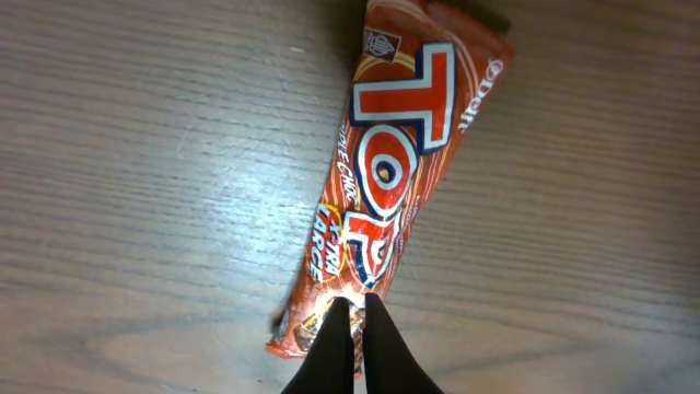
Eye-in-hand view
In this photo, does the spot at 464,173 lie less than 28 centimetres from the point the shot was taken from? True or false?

true

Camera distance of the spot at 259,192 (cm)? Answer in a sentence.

In this image, the depth of the spot at 259,192 is roughly 15.1 centimetres.

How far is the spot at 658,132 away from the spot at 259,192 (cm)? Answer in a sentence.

The segment joining the spot at 658,132 and the spot at 259,192 has a length of 16.9 centimetres.

